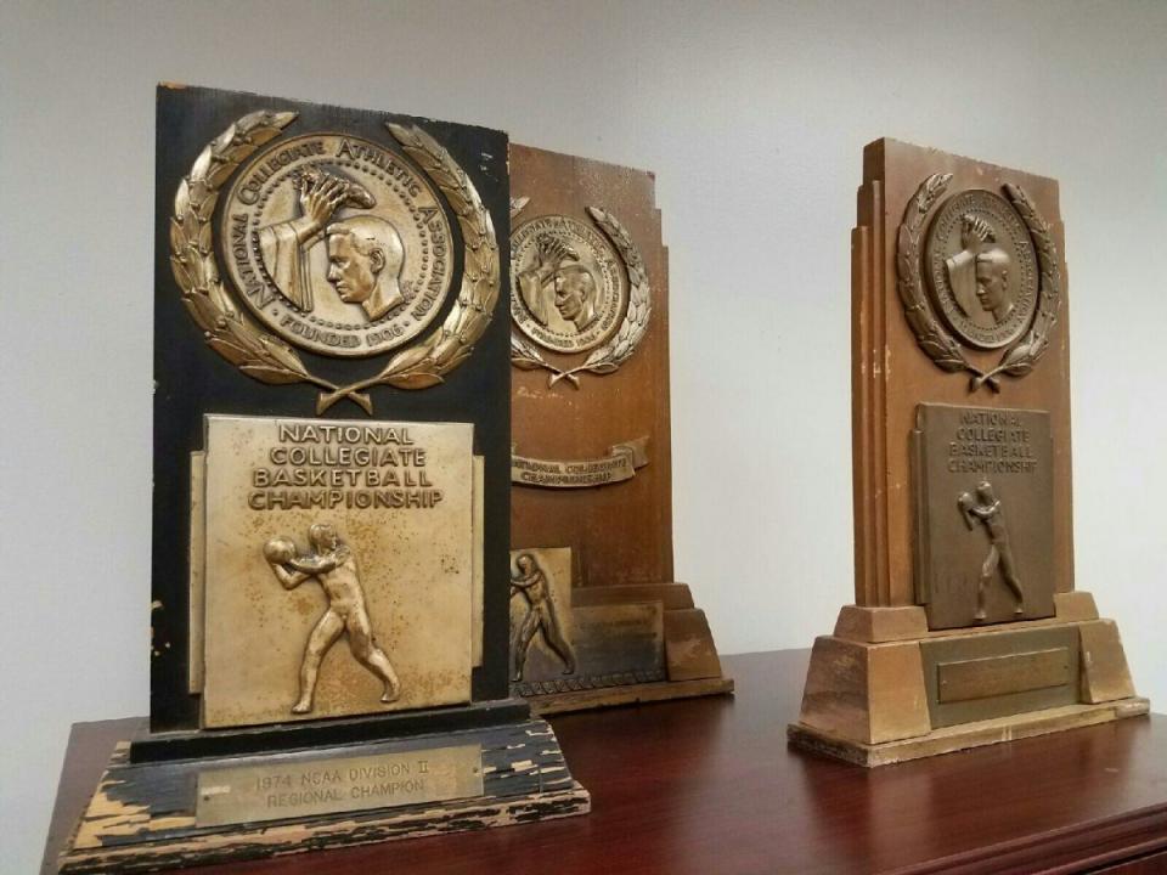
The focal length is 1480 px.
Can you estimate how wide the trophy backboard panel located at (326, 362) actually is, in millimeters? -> 221 millimeters
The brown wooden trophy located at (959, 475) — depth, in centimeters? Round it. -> 112 centimeters
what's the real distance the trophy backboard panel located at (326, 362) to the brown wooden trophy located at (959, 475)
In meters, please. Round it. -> 0.49 meters
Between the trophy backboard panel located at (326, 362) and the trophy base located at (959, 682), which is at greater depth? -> the trophy base
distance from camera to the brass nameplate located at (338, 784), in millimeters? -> 901 millimeters
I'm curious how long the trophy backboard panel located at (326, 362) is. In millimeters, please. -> 398 millimeters
